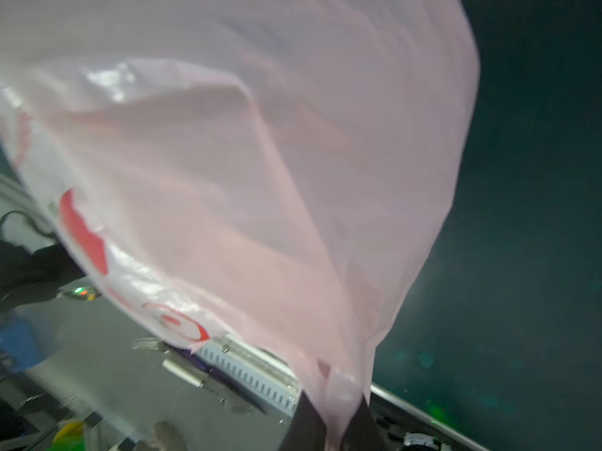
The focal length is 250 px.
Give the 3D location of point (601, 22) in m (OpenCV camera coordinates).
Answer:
(0.213, -0.136, 0.153)

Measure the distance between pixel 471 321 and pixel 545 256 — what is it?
89 millimetres

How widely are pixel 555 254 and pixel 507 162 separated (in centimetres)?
8.7

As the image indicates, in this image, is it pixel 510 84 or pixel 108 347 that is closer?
pixel 510 84

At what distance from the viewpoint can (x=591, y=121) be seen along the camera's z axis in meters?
0.168

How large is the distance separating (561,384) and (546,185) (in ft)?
0.609

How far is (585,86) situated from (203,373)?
0.557m

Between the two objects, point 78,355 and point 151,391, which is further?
point 78,355

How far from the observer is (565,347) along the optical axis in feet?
0.696

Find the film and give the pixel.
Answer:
(269, 176)

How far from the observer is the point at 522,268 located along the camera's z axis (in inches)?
8.32

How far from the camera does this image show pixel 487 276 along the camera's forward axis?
0.742 ft

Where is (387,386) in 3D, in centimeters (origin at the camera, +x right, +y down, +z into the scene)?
(10.9, 18.9, 30.9)

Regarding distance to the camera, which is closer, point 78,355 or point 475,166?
point 475,166

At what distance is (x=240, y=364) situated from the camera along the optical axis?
407mm

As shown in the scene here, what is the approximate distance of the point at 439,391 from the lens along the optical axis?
279 millimetres

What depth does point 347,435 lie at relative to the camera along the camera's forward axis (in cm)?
5.9

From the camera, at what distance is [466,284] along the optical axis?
0.236 m
